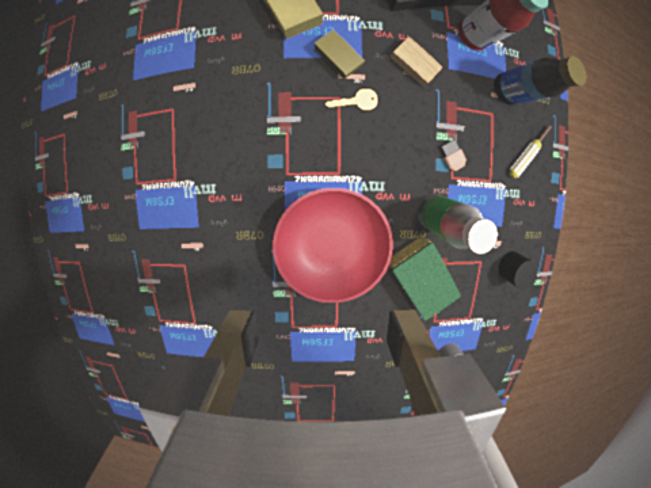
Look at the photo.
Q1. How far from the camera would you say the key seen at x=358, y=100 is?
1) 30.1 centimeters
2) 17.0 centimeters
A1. 1

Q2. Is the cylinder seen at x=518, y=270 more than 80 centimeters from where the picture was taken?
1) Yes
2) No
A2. 2

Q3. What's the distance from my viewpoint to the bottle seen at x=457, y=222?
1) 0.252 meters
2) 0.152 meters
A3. 1

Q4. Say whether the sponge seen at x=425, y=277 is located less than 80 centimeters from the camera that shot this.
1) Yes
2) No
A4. 1

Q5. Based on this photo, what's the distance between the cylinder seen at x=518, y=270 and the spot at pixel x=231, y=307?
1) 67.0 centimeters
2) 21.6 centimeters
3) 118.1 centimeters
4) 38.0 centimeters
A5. 4

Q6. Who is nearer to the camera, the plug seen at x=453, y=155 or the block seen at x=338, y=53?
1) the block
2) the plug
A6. 1

